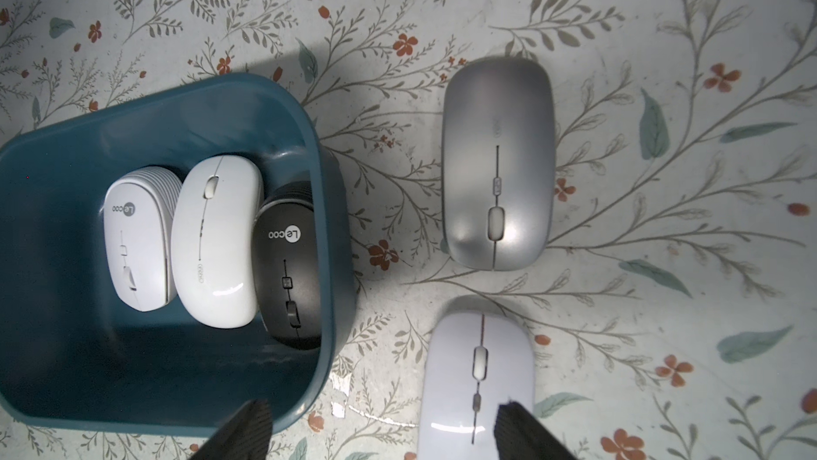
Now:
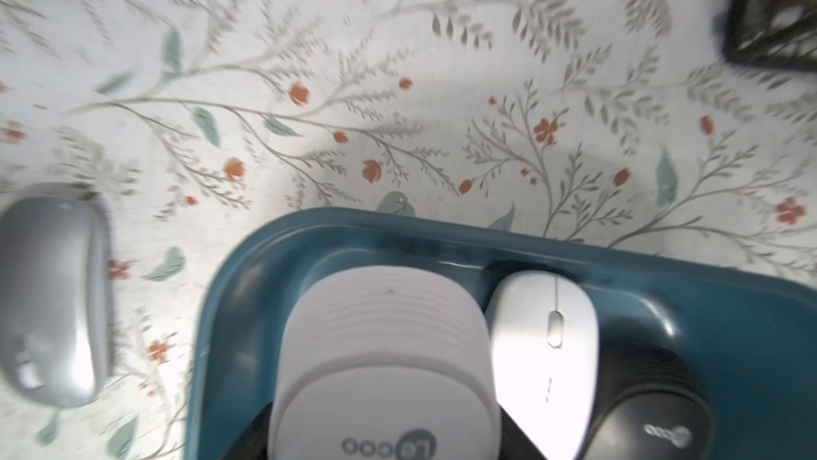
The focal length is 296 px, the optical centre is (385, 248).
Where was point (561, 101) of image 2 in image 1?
[228, 41]
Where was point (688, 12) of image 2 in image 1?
out of view
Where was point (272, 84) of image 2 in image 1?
[83, 104]
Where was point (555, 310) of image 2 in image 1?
[214, 175]
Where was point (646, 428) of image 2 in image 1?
[269, 235]
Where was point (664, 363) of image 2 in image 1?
[294, 188]
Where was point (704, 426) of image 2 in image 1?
[309, 221]
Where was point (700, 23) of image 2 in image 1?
out of view
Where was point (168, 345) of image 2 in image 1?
hidden
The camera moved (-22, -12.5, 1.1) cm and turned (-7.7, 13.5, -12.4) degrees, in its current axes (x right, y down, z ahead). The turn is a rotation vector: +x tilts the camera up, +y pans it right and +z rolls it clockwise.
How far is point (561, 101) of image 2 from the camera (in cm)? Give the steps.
Same point in image 1: (228, 41)
Lens distortion: small, but non-square pixels can throw off triangulation
Estimated depth: about 15.8 cm
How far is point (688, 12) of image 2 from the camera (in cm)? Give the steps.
Same point in image 1: out of view, so can't triangulate
Estimated depth: about 15.2 cm
